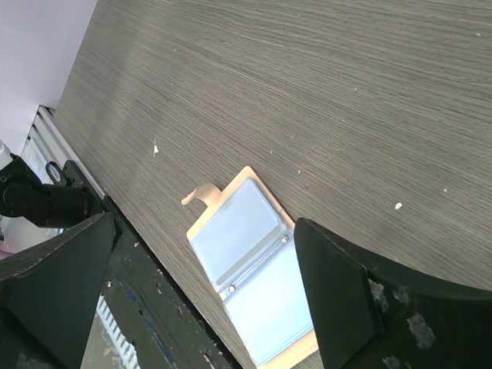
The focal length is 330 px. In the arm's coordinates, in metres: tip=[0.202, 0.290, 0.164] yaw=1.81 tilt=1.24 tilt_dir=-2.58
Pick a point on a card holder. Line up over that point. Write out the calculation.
Card holder: at (240, 234)
Spot straight below the gripper: (331, 240)
Gap right in the image ~ -0.079 m
Gap up in the image ~ 0.008 m
Image right, in the arm's axes = (cos(yaw), sin(yaw)) = (cos(1.81), sin(1.81)) = (-0.237, 0.972)
Image up, in the arm's axes = (-sin(yaw), cos(yaw)) = (-0.972, -0.237)
Move = gap right * image right + gap up * image up = -0.079 * (-0.237, 0.972) + 0.008 * (-0.972, -0.237) = (0.011, -0.079) m
Goal = tip + move = (0.202, 0.290) + (0.011, -0.079) = (0.213, 0.211) m
Length of the move = sqrt(0.011**2 + (-0.079)**2) = 0.080 m
Lined up already (within 0.02 m)? 0.080 >= 0.02, so no
